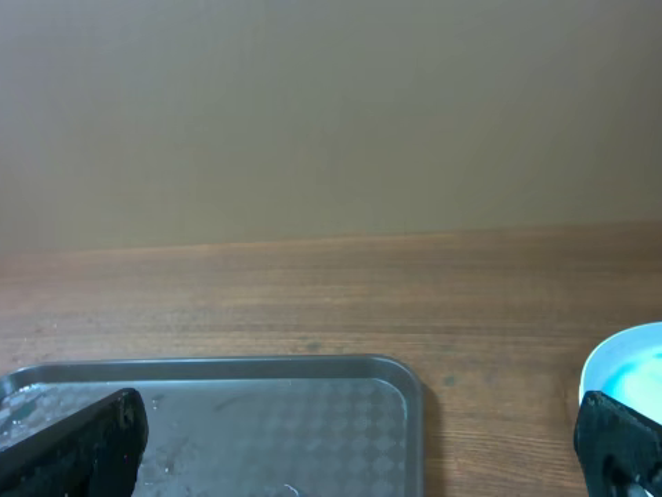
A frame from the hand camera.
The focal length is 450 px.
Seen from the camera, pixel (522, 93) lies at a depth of 512 mm.
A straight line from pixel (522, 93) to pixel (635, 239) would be 221 mm long.
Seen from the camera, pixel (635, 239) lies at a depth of 509 mm.
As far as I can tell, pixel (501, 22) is 484 mm from the camera.
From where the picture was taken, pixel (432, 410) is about 331 mm away.
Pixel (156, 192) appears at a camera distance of 691 mm.
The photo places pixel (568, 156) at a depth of 532 mm.
